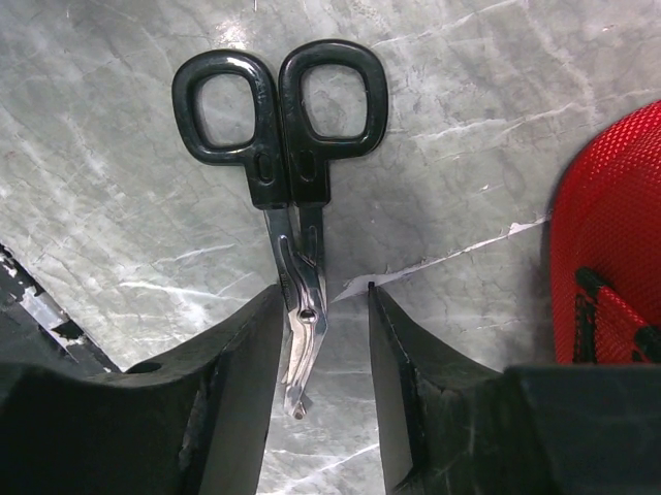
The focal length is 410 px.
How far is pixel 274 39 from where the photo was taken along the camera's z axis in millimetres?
113

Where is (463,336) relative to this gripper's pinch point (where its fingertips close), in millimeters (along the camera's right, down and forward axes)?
(54, 17, 8)

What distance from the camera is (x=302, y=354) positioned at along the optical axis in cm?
16.3

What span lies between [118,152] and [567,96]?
0.139 m

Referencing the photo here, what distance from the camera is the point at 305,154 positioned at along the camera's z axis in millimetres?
124

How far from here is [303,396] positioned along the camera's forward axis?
0.579 feet

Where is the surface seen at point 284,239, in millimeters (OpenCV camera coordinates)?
(-18, -2, 139)

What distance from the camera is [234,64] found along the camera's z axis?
0.114 meters

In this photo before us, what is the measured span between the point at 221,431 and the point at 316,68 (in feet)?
0.315

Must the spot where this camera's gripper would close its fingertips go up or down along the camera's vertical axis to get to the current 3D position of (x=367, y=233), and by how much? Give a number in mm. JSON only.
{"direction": "up", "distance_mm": 23}

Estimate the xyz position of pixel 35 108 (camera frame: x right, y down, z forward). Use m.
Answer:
(-0.094, -0.043, 0.125)

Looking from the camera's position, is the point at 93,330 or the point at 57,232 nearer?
the point at 57,232

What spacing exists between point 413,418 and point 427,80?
0.093 meters

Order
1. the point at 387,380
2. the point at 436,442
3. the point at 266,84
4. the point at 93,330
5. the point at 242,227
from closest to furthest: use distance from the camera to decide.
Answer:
the point at 436,442 → the point at 387,380 → the point at 266,84 → the point at 242,227 → the point at 93,330

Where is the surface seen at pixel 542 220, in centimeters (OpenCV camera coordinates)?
(6.8, -0.8, 13.4)

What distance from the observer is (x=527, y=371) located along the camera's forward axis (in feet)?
0.110

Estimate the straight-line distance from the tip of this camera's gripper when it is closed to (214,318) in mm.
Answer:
46

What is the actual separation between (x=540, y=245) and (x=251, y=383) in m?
0.104

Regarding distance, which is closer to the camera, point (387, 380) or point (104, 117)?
point (387, 380)

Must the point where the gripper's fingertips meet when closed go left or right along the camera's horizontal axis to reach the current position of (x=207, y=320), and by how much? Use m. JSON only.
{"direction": "left", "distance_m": 0.046}

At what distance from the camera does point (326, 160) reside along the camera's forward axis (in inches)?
4.91

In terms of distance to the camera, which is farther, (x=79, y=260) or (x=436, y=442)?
(x=79, y=260)

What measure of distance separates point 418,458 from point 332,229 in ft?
0.287

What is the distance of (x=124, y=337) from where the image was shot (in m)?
0.166

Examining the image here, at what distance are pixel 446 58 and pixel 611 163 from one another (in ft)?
0.177

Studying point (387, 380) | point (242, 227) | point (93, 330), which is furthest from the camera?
point (93, 330)

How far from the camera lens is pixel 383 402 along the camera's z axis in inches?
3.79
